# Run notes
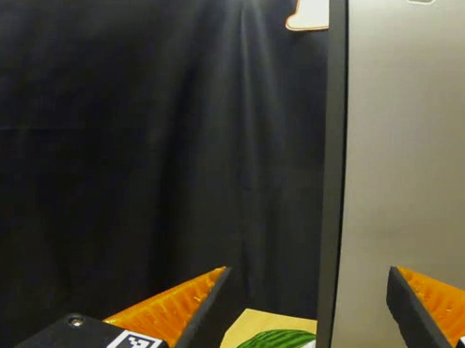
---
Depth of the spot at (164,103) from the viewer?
29.2 inches

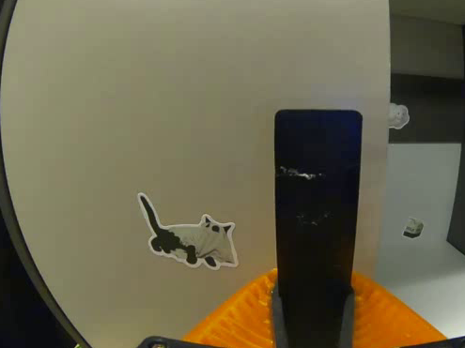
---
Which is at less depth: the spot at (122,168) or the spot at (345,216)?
The spot at (345,216)

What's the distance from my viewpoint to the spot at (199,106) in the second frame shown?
5.5 inches

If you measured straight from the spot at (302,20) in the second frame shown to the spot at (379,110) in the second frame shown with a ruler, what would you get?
2.4 inches

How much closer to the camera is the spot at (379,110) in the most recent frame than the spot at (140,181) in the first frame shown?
23.3 inches

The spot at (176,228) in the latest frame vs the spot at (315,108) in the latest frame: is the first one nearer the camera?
No

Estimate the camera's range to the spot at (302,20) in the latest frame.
4.7 inches

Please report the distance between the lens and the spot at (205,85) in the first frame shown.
34.2 inches

